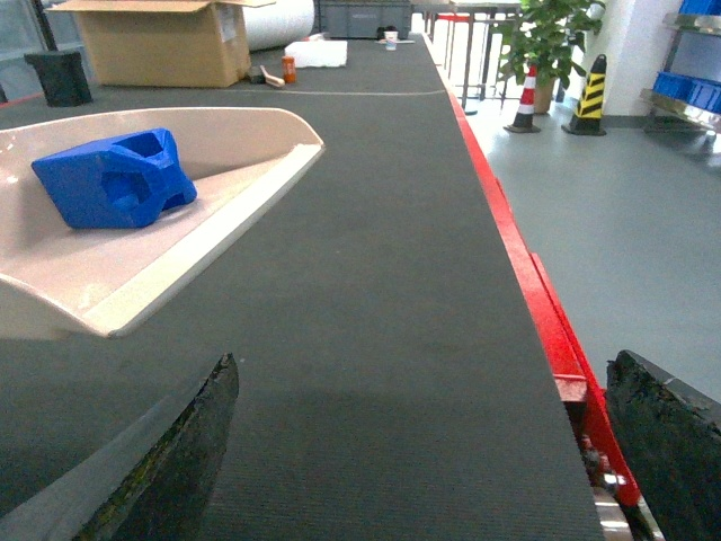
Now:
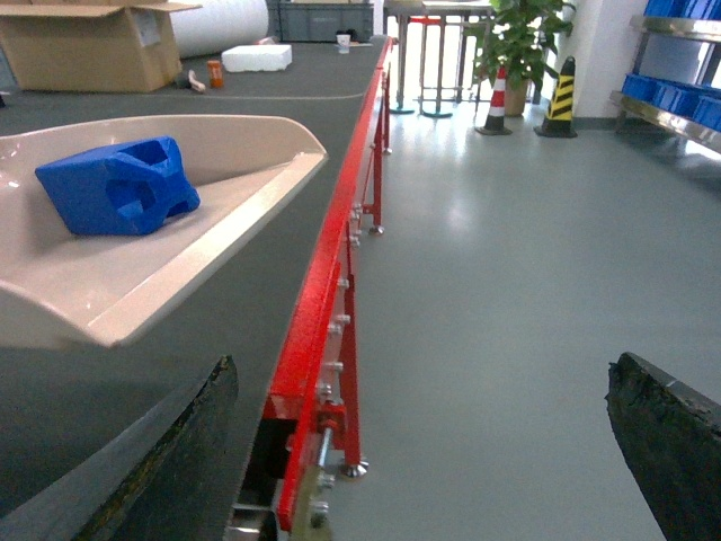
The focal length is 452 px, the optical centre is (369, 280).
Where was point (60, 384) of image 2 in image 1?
[337, 365]
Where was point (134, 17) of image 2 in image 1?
[218, 12]
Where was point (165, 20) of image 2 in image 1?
[239, 15]
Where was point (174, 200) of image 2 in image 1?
moved
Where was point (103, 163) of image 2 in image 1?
moved
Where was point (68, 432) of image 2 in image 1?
[374, 409]
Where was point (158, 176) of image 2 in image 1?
moved
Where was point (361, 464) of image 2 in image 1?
hidden
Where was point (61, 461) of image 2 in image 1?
[386, 436]
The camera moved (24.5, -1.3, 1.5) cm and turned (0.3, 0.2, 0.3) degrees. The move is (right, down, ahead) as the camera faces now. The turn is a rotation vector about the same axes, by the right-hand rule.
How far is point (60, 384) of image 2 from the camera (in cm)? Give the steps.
Match in image 1: (337, 365)
Lens distortion: small
With the camera's turn undone = (337, 365) rotated by (-0.3, -0.2, -0.3) degrees = (336, 368)
Parallax in x = 336 - 60 = 276 px
Pixels from centre = 336 - 369 = -33 px
Depth = (focal length * move right - pixels from centre * move ahead) / parallax = (452 * 24.5 - (-33) * 1.5) / 276 = (11074 - (-49.5)) / 276 = 11123.5 / 276 = 40.3 cm
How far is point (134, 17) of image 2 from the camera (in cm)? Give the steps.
Match in image 1: (218, 12)
Lens distortion: small
With the camera's turn undone = (218, 12) rotated by (-0.3, -0.2, -0.3) degrees = (215, 16)
Parallax in x = 215 - 134 = 81 px
Pixels from centre = 215 - 369 = -154 px
Depth = (focal length * move right - pixels from centre * move ahead) / parallax = (452 * 24.5 - (-154) * 1.5) / 81 = (11074 - (-231)) / 81 = 11305 / 81 = 139.6 cm
